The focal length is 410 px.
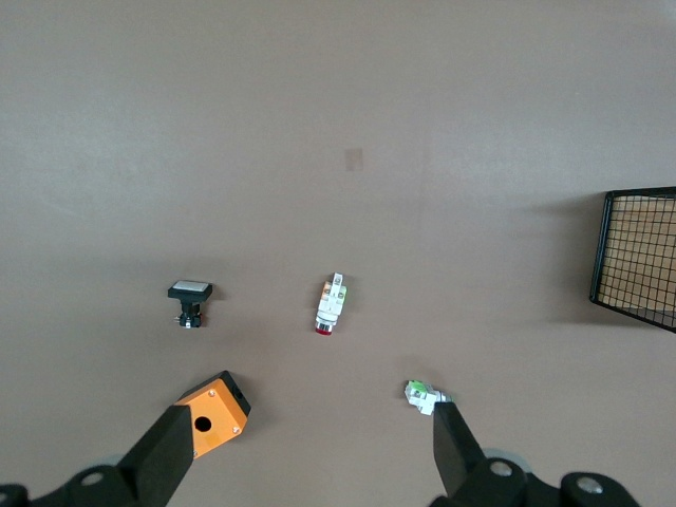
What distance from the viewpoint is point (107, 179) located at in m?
0.547

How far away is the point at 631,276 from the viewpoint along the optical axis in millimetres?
545

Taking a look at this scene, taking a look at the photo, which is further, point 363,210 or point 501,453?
point 501,453

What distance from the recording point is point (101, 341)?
1.891ft

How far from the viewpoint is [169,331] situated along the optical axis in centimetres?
57.5

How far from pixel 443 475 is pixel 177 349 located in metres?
0.519

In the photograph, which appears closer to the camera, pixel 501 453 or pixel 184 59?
pixel 184 59

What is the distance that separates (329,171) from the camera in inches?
21.57

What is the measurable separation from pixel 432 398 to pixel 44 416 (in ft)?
1.828

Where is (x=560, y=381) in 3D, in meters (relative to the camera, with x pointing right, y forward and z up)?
(0.318, 0.590, -0.180)

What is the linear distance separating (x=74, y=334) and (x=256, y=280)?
27.1 centimetres

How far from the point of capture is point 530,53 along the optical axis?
1.740ft

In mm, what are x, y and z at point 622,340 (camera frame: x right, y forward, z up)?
(404, 583, -119)

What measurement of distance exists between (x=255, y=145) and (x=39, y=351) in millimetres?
424

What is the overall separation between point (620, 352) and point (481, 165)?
13.39 inches

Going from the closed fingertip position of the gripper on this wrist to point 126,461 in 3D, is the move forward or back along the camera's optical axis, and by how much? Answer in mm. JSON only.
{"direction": "back", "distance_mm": 48}

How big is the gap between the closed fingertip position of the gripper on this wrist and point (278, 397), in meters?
0.455

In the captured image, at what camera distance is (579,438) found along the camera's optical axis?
1.977 feet

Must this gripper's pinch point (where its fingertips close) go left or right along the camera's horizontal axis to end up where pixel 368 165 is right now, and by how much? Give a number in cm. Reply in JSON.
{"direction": "right", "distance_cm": 4.6}

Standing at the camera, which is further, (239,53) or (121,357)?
(121,357)

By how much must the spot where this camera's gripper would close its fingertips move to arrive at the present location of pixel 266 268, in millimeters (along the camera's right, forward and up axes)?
(-92, 400, 47)

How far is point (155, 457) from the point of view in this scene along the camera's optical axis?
0.396ft

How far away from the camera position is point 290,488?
610 mm

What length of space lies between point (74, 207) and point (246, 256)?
242 mm

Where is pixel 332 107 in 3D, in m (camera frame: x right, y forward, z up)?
(-0.012, 0.537, 0.198)
